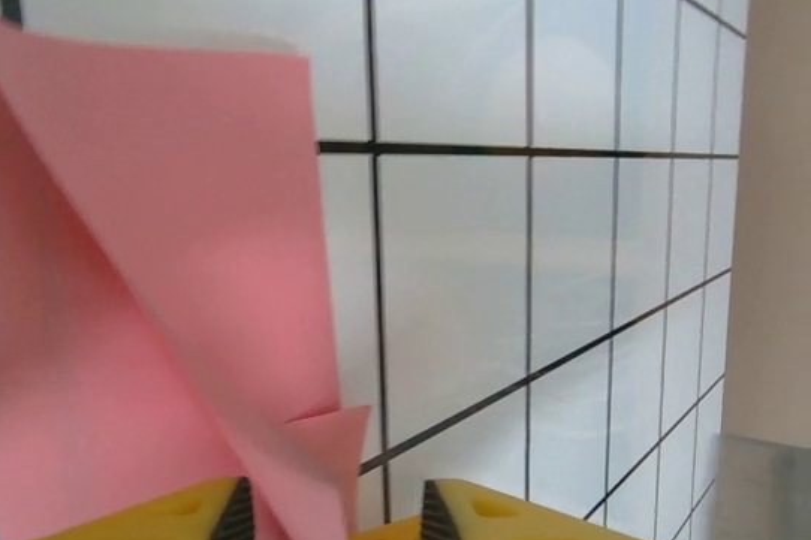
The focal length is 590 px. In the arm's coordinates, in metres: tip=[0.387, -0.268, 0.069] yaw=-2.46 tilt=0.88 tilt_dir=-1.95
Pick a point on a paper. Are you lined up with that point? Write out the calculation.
Paper: at (114, 204)
Spot straight below the gripper: (149, 426)
Offset right in the picture ≈ -0.007 m
Offset up in the picture ≈ 0.050 m
Picture right, in the arm's axes = (cos(yaw), sin(yaw)) = (cos(-2.46), sin(-2.46)) = (-0.777, -0.630)
Picture up, in the arm's axes = (-sin(yaw), cos(yaw)) = (0.630, -0.777)
Move = offset right × picture right + offset up × picture up = -0.007 × (-0.777, -0.630) + 0.050 × (0.630, -0.777) = (0.037, -0.034) m
Goal = tip + move = (0.387, -0.268) + (0.037, -0.034) = (0.424, -0.302) m
Distance to move = √(0.037² + (-0.034)²) = 0.050 m
Lined up (within 0.02 m)? 0.050 ≥ 0.02, so no
